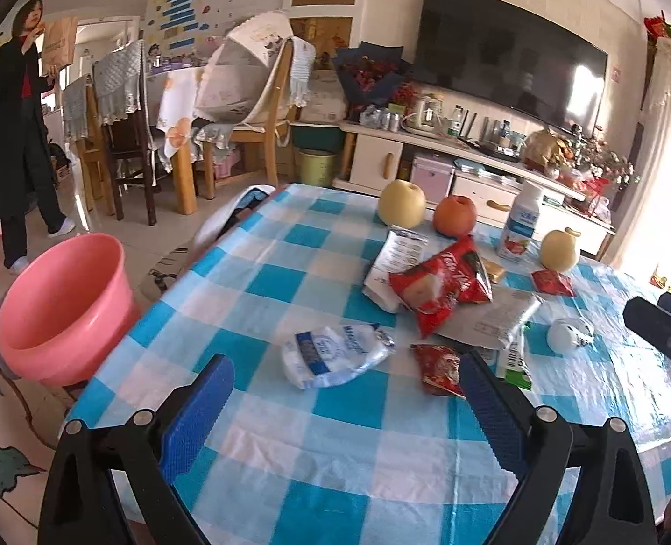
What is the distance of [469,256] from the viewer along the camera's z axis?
0.289 m

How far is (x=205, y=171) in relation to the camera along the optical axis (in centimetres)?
143.7

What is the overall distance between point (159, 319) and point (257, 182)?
164.1 cm

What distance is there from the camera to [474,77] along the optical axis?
3.953 ft

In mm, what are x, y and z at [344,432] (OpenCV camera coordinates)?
(6, 121, 193)

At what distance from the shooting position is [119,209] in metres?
1.278

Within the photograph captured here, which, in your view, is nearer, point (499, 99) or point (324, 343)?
point (324, 343)

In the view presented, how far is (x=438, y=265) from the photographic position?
29.0 cm

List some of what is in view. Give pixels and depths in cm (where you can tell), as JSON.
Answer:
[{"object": "red snack bag", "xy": [440, 290], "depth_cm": 27.4}, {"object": "checked table", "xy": [347, 458], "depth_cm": 17.6}, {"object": "pink basin", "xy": [62, 304]}, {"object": "crumpled white-and-blue wrapper", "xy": [335, 355], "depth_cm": 22.6}]

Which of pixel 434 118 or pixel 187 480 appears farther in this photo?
pixel 434 118

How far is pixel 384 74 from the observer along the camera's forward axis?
1.233m

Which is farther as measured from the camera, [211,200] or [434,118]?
[211,200]

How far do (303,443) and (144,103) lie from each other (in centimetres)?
135.9

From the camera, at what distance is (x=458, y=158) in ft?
4.552

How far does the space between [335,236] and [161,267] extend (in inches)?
18.86

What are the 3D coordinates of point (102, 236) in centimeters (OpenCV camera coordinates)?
(-31.4, -5.0, 28.9)

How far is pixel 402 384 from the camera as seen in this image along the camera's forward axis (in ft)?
0.762

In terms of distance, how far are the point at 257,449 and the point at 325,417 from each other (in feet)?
0.191
